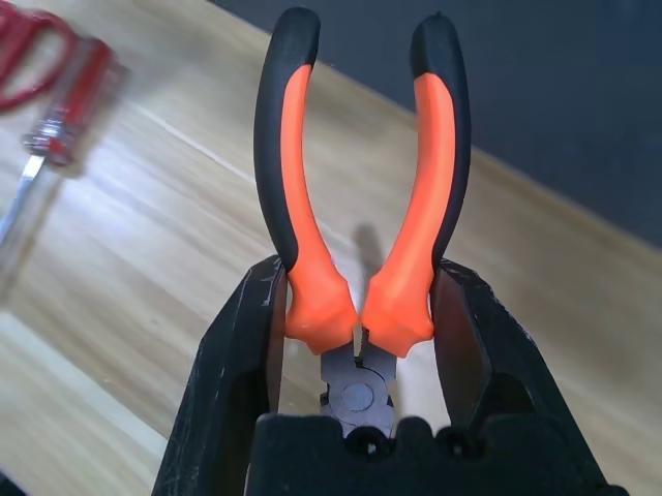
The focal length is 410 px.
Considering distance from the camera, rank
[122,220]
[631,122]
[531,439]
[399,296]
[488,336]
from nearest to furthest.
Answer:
[531,439] → [488,336] → [399,296] → [631,122] → [122,220]

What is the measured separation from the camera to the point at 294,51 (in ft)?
0.331

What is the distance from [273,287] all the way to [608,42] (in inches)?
6.97

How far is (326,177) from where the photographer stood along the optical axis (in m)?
0.260

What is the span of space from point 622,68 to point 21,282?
0.318 m

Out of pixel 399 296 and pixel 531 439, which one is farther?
pixel 399 296

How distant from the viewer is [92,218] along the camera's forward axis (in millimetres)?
244

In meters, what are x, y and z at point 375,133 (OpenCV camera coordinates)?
(0.034, -0.075, 0.273)

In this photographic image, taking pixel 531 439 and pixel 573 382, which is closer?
pixel 531 439

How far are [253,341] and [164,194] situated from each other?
0.194 meters

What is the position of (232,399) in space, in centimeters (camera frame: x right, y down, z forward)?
(-1.7, 2.8, 7.4)

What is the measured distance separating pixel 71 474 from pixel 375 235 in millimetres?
198

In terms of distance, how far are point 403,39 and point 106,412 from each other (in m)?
0.254

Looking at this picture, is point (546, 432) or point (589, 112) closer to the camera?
point (546, 432)

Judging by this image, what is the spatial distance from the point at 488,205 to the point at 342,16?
0.473 ft

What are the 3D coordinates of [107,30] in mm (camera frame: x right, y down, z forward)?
(-160, -158, 299)

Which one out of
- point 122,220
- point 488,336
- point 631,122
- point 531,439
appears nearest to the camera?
point 531,439

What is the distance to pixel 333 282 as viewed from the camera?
111 millimetres

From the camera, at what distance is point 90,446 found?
19.9 centimetres

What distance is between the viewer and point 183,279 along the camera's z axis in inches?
9.13

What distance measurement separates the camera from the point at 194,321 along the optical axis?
22.3 centimetres

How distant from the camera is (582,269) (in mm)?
241

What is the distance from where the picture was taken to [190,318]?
0.734 ft
